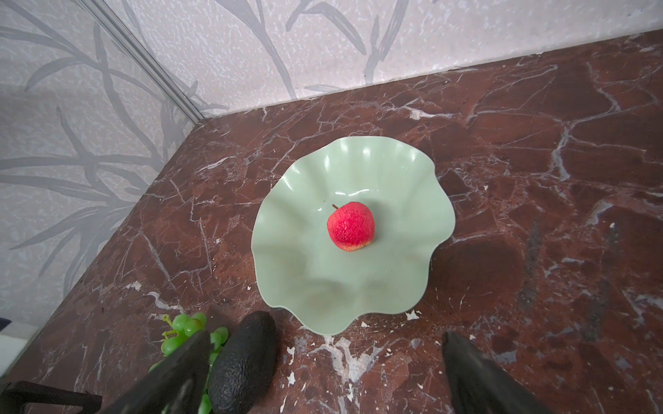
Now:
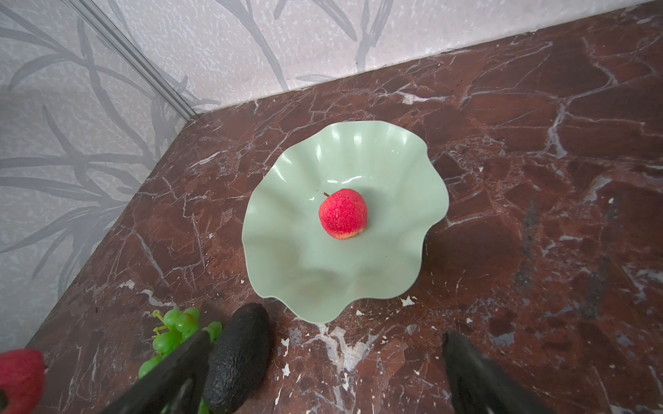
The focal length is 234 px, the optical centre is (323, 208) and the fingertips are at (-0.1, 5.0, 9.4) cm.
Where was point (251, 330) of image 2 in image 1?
[259, 338]
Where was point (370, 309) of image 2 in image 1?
[375, 321]
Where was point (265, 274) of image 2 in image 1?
[274, 283]
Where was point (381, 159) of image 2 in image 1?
[388, 174]
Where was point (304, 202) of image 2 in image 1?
[312, 212]
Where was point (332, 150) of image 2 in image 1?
[341, 163]
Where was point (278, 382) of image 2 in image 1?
[284, 389]
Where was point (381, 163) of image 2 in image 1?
[389, 178]
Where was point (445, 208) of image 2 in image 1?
[452, 226]
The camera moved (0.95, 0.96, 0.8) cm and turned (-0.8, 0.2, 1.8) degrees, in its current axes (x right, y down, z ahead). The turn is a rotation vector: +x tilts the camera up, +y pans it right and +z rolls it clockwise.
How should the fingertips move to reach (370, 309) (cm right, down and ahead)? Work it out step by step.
Match in image 1: (375, 321)
Lens distortion: small
Corrected for the turn = (375, 321) rotated by (0.8, -0.2, -1.8) degrees = (377, 315)
Parallax in x = 377 - 370 = 7 px, too small to triangulate
Estimated depth ~ 24.1 cm
Right of the camera ~ 4.9 cm
Down from the camera ~ 9.8 cm
Offset = (right, down, depth) - fingertips = (4.9, 9.8, 24.1) - (-0.1, 5.0, 9.4) = (5.0, 4.8, 14.7) cm
If I closed now, would that point be between the fingertips? no
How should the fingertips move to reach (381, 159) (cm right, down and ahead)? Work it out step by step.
Match in image 1: (388, 174)
Lens distortion: small, but non-square pixels can throw off triangulation
Estimated depth ~ 28.7 cm
Right of the camera ~ 7.2 cm
Down from the camera ~ -5.6 cm
Offset = (right, down, depth) - fingertips = (7.2, -5.6, 28.7) - (-0.1, 5.0, 9.4) = (7.3, -10.6, 19.3) cm
If I closed now, would that point be between the fingertips? no
